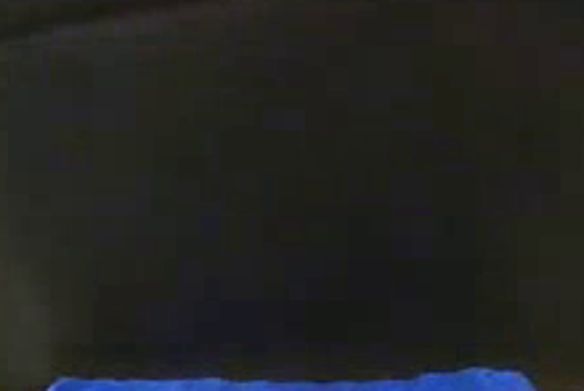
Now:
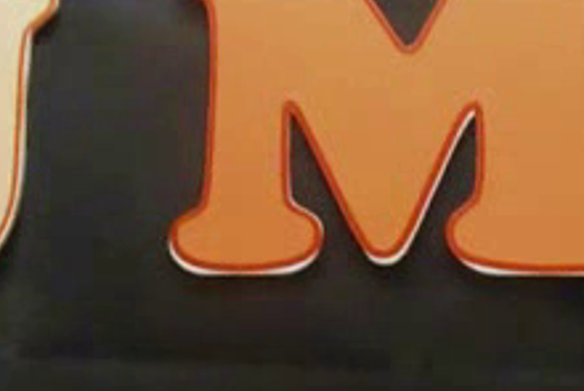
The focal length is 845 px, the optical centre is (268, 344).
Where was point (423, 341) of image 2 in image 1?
out of view
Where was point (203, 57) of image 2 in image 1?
out of view
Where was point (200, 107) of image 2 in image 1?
out of view
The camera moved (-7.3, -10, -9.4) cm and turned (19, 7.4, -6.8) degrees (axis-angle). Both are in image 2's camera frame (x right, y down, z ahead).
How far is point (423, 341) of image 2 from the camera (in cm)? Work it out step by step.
In image 1: out of view, so can't triangulate
Depth: about 66.0 cm
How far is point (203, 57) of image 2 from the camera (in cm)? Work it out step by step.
In image 1: out of view, so can't triangulate
Depth: about 71.0 cm
